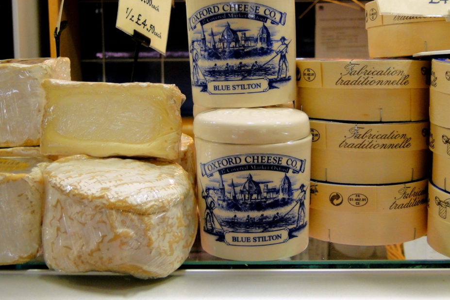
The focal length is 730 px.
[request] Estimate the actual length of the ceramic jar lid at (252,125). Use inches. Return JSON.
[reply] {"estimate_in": 3.2}
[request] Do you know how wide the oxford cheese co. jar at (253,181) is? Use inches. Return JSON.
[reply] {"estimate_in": 3.0}
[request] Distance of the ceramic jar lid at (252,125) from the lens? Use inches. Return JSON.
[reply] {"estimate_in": 19.6}
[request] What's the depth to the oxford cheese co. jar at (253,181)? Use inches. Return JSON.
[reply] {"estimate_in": 19.6}
